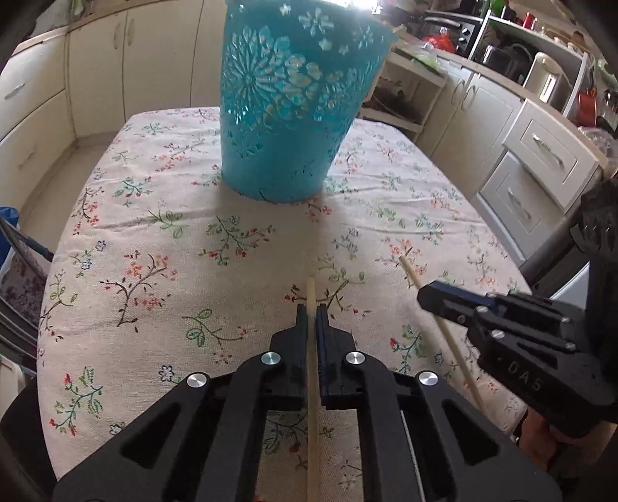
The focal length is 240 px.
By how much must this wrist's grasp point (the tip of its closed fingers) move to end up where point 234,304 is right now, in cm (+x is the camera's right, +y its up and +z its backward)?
(-4.3, 0.4, -0.2)

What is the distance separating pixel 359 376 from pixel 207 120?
1.100ft

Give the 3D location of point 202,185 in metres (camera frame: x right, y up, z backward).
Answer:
(-0.092, 0.058, -0.189)

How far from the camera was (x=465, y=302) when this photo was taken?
0.398 feet

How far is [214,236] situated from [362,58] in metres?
0.156

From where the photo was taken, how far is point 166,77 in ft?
2.389

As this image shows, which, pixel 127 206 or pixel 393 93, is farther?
pixel 393 93

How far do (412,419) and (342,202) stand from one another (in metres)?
0.193

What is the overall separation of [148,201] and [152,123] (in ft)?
0.576

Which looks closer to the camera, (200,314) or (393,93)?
(200,314)

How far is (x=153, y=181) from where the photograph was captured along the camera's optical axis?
0.580 feet

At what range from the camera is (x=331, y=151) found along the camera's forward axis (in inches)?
7.08

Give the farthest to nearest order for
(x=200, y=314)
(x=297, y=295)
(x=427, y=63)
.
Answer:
(x=427, y=63)
(x=297, y=295)
(x=200, y=314)

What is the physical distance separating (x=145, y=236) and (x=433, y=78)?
3.840 feet

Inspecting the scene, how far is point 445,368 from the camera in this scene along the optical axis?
13.5 cm

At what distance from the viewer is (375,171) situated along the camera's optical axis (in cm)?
28.5

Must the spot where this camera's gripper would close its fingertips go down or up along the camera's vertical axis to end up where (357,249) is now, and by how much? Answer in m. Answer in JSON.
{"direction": "up", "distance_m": 0.036}

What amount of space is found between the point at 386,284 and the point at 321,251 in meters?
0.056

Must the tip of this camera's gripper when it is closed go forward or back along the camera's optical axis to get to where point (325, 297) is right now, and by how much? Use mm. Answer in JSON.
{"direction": "forward", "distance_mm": 23}

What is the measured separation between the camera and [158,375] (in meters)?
0.092

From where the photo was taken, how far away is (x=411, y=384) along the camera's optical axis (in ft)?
0.235

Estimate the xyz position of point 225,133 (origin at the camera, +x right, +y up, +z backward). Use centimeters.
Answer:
(-6.4, 9.2, -16.2)

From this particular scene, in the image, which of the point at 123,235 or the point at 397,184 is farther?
the point at 397,184

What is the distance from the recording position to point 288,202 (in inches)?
7.99

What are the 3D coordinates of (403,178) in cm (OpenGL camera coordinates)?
(13.0, 9.8, -29.4)

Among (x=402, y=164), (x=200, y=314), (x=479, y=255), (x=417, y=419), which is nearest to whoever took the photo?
(x=417, y=419)

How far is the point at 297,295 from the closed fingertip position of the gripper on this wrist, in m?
0.020
